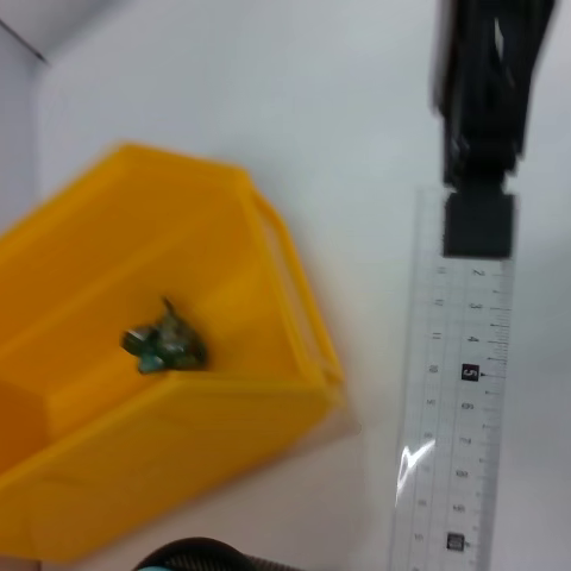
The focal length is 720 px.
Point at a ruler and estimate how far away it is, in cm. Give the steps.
Position in the image: (450, 440)
Opposite edges: (405, 380), (504, 388)
Apparent size = sqrt((504 - 405)^2 + (388 - 380)^2) = 99 px
Real size ≈ 4.7 cm
Depth = focal length * real size / apparent size = 720 * 4.7 / 99 = 34.2 cm
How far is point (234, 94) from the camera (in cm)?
51.6
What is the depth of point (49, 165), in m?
0.614
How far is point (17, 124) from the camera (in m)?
0.623
